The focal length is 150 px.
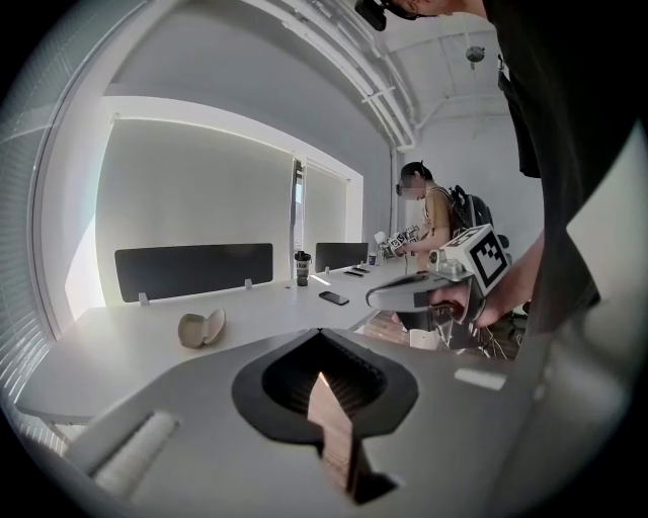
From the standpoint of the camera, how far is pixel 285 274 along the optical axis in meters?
1.245

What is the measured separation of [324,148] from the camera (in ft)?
4.098

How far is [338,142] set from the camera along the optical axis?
1498 mm

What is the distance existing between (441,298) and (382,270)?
1361 millimetres

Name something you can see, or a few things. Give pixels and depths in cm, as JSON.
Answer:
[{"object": "case", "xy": [201, 327], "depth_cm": 39.4}]

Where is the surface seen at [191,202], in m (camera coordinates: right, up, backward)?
(-0.752, 0.304, -0.694)

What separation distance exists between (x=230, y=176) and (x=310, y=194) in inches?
29.77

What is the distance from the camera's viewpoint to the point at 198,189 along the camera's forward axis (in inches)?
28.15

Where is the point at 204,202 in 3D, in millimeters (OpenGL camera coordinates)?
(-706, 315, -749)

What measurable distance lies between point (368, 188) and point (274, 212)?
1392 millimetres

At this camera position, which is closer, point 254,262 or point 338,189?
point 254,262

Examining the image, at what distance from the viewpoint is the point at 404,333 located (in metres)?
1.560

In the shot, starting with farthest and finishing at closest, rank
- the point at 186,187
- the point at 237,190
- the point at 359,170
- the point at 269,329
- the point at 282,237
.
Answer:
the point at 359,170 > the point at 282,237 > the point at 237,190 > the point at 186,187 > the point at 269,329

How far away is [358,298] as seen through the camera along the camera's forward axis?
2.475 ft

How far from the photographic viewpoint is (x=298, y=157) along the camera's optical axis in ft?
4.100

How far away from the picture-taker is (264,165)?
101.9 cm

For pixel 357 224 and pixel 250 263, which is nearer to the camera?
pixel 250 263

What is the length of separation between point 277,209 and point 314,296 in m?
0.756
